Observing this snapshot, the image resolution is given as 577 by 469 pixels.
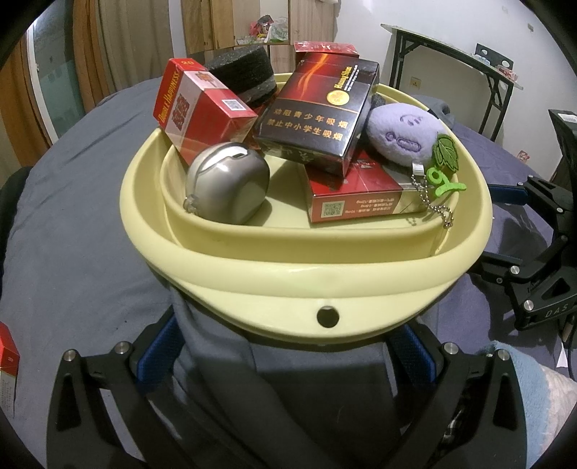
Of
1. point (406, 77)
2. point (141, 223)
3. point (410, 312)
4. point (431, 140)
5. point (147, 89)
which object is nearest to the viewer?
point (410, 312)

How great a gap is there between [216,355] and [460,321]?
0.141 m

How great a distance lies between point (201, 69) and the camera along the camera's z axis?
0.114m

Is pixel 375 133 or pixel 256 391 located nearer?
pixel 256 391

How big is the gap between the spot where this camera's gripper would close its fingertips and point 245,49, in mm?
191

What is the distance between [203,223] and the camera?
0.094m

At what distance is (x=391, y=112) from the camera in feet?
0.392

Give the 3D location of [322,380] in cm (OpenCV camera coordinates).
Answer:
(1.6, 6.2, 8.0)

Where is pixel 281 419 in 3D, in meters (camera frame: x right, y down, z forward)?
(-0.002, 0.068, 0.061)

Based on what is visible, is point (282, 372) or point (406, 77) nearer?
point (282, 372)

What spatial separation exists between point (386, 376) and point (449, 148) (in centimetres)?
14.0

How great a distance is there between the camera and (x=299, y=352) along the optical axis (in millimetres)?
87

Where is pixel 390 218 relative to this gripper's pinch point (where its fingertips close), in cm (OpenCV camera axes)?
(6.7, -4.6, 0.2)

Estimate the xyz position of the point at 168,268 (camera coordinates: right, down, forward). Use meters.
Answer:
(-0.047, 0.013, 0.079)

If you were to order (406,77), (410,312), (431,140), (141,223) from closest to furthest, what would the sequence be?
(410,312) < (141,223) < (431,140) < (406,77)

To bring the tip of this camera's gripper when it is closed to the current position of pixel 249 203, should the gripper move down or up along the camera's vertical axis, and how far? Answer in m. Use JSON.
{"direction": "up", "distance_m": 0.051}

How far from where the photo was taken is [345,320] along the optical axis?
7.0 centimetres

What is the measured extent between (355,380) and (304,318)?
0.045 metres

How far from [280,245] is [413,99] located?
0.227 meters

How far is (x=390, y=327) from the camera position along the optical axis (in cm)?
7.2

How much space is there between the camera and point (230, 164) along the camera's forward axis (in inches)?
3.90

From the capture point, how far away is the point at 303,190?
0.144 m

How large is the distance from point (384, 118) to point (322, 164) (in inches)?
2.30

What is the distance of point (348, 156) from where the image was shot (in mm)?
111

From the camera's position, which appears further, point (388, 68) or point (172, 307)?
point (388, 68)

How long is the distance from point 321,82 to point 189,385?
0.181 metres

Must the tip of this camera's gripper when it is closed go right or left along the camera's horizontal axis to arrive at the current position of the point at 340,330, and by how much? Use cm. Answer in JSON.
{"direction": "right", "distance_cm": 1.8}
